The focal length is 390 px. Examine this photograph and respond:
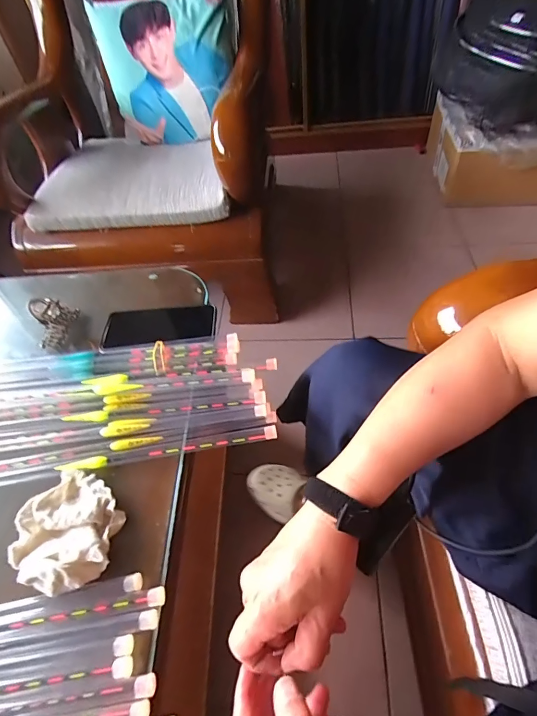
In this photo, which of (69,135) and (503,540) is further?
(69,135)

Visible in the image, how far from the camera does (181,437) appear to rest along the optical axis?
0.459 meters

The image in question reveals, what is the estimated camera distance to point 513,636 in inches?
15.36

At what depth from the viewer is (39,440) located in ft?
1.550

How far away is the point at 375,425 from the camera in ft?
1.071

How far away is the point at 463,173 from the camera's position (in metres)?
1.226

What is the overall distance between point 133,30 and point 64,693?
4.583 feet

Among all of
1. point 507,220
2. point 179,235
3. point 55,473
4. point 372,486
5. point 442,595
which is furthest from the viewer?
point 507,220

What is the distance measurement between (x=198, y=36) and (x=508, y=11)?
81.7 cm

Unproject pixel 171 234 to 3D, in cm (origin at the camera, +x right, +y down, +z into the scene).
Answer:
(-25.6, -32.5, 101.5)

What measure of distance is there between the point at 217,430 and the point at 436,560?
342 mm

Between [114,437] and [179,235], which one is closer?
[114,437]

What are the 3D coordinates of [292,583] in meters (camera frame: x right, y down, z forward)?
(0.017, 0.160, 0.274)

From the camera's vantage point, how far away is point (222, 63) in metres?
1.089

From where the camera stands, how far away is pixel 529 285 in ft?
1.437

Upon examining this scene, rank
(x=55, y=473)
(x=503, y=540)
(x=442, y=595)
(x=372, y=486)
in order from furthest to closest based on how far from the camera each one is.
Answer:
(x=442, y=595) → (x=55, y=473) → (x=503, y=540) → (x=372, y=486)

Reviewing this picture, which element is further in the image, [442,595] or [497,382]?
[442,595]

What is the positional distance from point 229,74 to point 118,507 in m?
1.228

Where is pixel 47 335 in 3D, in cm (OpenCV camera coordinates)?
(-33.2, -3.4, 57.9)

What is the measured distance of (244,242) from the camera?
3.421 feet

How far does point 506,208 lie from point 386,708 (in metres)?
1.481

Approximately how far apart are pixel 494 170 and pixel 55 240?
4.377 ft

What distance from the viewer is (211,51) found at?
107.4 centimetres
